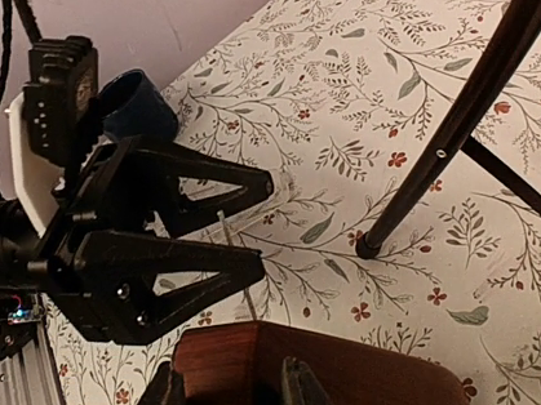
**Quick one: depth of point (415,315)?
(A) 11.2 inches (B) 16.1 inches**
A

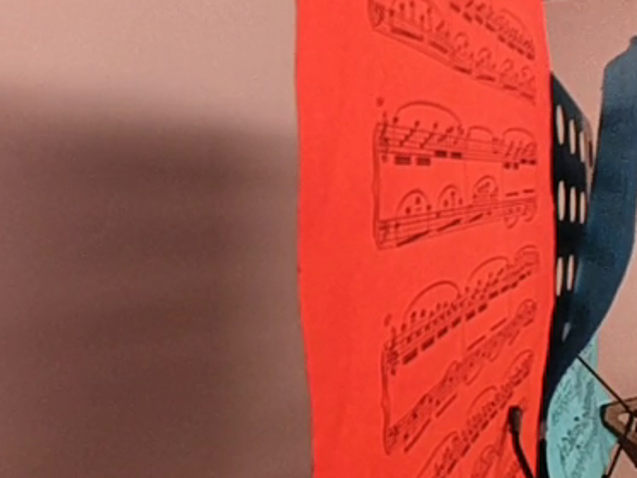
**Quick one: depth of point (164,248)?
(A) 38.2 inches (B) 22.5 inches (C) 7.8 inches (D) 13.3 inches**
B

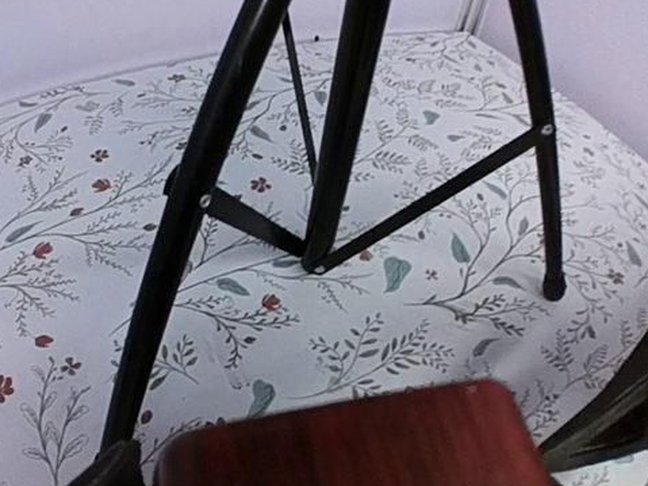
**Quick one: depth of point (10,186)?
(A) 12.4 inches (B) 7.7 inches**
A

